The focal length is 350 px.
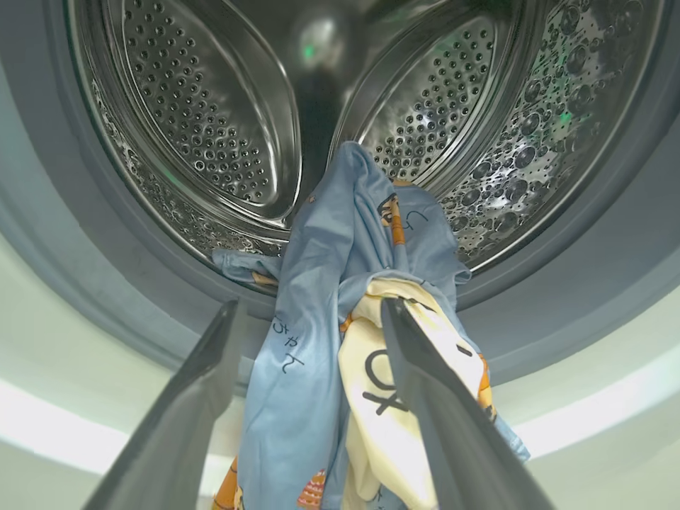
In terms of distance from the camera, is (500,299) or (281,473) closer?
(281,473)

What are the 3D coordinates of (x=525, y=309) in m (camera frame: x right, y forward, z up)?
(0.112, 0.221, -0.033)

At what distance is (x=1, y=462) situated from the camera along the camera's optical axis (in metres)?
0.119

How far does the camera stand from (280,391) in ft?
0.528

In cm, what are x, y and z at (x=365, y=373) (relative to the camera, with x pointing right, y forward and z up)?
(1.2, 16.1, -5.4)

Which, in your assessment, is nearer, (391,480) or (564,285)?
(391,480)

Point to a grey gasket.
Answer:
(65, 263)

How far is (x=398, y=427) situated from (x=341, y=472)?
5.0 centimetres

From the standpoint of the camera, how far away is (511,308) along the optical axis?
0.744 ft

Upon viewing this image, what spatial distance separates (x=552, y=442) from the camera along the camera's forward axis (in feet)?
0.749

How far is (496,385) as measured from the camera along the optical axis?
0.719 ft

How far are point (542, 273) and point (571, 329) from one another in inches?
1.75

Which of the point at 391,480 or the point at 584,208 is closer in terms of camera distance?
the point at 391,480

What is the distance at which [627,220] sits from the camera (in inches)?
7.96

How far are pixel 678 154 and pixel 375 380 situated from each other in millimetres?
195

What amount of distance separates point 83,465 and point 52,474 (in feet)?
0.042

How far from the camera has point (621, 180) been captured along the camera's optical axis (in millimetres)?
209

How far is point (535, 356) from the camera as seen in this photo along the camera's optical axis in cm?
20.2
